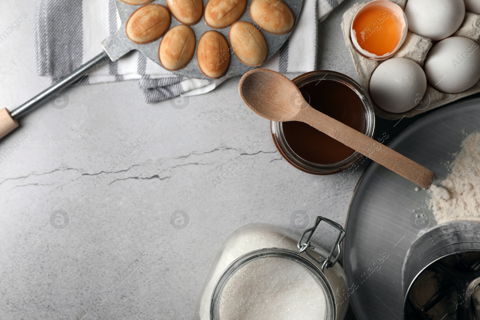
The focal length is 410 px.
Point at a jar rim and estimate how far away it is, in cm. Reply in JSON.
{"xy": [354, 154], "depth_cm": 33.5}
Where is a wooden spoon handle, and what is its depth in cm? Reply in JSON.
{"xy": [367, 147], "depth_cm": 31.0}
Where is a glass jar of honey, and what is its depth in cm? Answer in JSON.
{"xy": [334, 106], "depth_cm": 34.3}
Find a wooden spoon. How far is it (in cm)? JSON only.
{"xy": [296, 109], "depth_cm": 31.6}
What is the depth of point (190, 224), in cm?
39.4
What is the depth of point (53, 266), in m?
0.397
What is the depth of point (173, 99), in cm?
39.2
